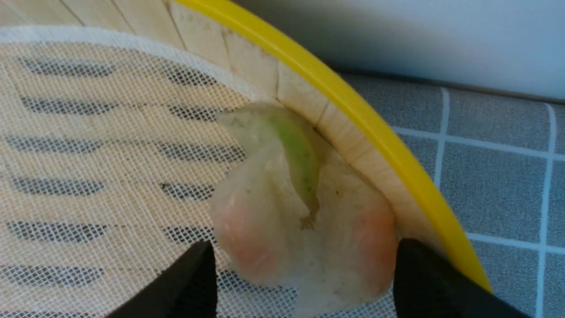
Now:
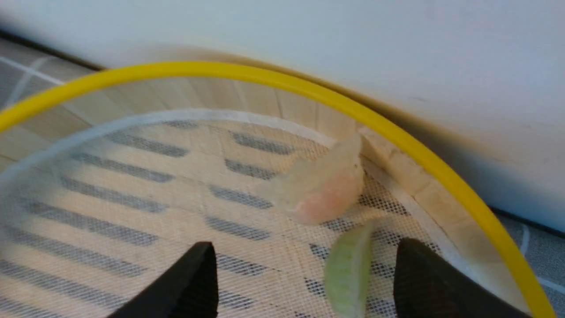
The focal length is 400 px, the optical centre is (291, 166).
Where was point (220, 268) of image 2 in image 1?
[44, 241]
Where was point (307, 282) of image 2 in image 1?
[165, 231]
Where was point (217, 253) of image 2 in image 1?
[36, 223]
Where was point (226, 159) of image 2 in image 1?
[23, 98]
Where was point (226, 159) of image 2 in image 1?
[23, 97]
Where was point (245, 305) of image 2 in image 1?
[88, 278]
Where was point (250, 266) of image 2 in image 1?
[85, 229]
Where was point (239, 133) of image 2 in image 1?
[34, 58]
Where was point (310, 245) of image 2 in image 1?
[161, 185]
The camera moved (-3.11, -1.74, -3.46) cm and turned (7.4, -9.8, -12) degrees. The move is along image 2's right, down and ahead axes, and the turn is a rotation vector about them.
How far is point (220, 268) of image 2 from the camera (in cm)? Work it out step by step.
In image 1: (44, 241)
Lens distortion: small
Corrected for the turn = (44, 241) rotated by (-7.4, 9.8, 12) degrees = (111, 243)
Shift in x = 111 - 220 = -109 px
Pixels from centre = 111 - 291 = -180 px
Depth = (focal length * move right - pixels from centre * move ahead) / shift = (400 * (-3.11) - (-180) * (-3.46)) / (-109) = (-1244 - 622.8) / (-109) = -1866.8 / (-109) = 17.1 cm
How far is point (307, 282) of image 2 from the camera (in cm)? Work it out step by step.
In image 1: (165, 231)
Lens distortion: small
Corrected for the turn = (165, 231) rotated by (-7.4, 9.8, 12) degrees = (219, 261)
Shift in x = 219 - 307 = -88 px
Pixels from centre = 219 - 291 = -72 px
Depth = (focal length * move right - pixels from centre * move ahead) / shift = (400 * (-3.11) - (-72) * (-3.46)) / (-88) = (-1244 - 249.12) / (-88) = -1493.12 / (-88) = 17.0 cm
